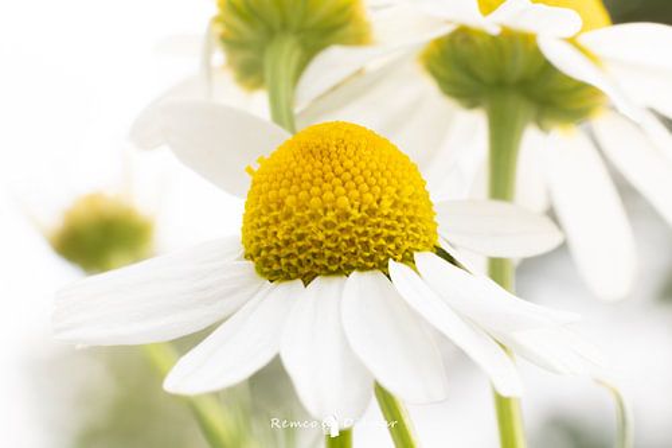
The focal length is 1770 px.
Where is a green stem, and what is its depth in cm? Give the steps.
Pixel: (506, 189)
Opposite edges: (506, 92), (508, 447)
Span in pixels = √((508 - 506)² + (447 - 92)²) = 355 px
Actual span ≈ 2.0 cm
Depth = focal length × actual span / span in pixels = 1770 × 2.0 / 355 = 10.0 cm
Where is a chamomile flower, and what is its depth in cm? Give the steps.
Pixel: (328, 275)
Opposite edges: (62, 291), (574, 319)
Span in pixels = √((574 - 62)² + (319 - 291)²) = 513 px
Actual span ≈ 2.3 cm
Depth = focal length × actual span / span in pixels = 1770 × 2.3 / 513 = 7.9 cm
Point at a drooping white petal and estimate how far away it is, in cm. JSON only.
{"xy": [157, 297], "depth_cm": 8.0}
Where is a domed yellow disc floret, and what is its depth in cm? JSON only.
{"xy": [335, 206], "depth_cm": 8.1}
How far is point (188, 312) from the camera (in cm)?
7.9
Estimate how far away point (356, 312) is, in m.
0.075
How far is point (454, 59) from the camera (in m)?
0.106
